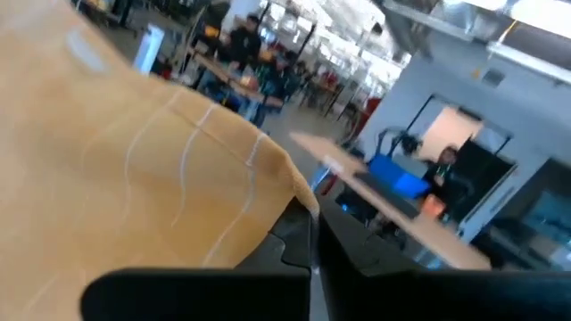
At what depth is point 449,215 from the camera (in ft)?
10.20

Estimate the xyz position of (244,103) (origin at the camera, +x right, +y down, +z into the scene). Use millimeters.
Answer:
(-508, -742, 3778)

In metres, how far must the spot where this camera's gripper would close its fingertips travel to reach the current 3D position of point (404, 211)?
2.47

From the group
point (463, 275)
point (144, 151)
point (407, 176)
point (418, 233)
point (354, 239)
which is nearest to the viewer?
point (463, 275)

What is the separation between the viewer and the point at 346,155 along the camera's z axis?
300.4cm

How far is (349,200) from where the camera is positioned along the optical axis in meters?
2.97

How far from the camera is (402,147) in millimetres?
3407

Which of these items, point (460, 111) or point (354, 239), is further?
point (460, 111)

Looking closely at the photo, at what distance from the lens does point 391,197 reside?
2.49 m

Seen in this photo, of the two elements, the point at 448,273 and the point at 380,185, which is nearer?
the point at 448,273

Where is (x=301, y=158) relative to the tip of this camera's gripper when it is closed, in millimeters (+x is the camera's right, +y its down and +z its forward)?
(258, -57, 4400)

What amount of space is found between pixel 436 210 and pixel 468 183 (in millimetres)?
562

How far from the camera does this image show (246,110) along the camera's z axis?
378.9cm

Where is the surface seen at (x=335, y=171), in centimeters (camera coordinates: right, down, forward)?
(43.0, 9.0, 239.2)

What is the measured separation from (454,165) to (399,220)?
1.56m

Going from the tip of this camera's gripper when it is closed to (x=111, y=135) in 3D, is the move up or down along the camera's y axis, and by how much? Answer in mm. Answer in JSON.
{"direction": "up", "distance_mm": 31}

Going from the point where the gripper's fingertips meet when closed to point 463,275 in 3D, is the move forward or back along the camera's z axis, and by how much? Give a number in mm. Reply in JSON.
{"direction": "back", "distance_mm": 74}

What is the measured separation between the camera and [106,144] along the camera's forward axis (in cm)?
14.4

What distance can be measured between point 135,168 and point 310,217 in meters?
0.10

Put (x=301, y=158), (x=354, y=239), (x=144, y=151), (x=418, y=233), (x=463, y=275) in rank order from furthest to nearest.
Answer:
(x=301, y=158) > (x=418, y=233) > (x=144, y=151) > (x=354, y=239) > (x=463, y=275)

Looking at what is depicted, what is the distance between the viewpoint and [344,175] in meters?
2.38

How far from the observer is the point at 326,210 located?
0.289 feet

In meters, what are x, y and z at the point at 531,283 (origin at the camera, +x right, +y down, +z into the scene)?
(0.030, 0.015, 0.035)

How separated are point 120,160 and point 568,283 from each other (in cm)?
16.0

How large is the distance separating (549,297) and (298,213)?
0.06 metres

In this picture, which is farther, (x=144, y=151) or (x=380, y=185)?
(x=380, y=185)

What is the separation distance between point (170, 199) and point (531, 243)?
3.39 metres
